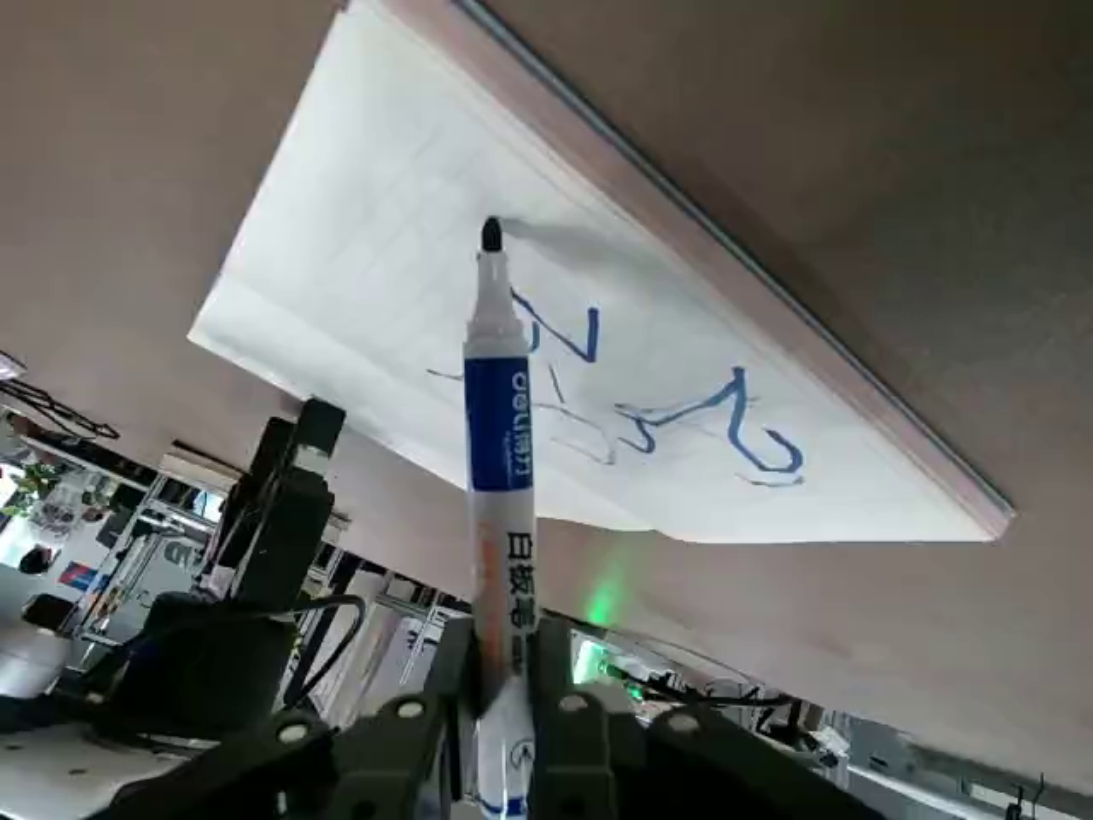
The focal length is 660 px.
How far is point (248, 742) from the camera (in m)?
0.102
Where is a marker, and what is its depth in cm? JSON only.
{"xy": [496, 349], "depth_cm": 13.3}
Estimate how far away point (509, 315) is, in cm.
13.5
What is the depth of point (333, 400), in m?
0.321
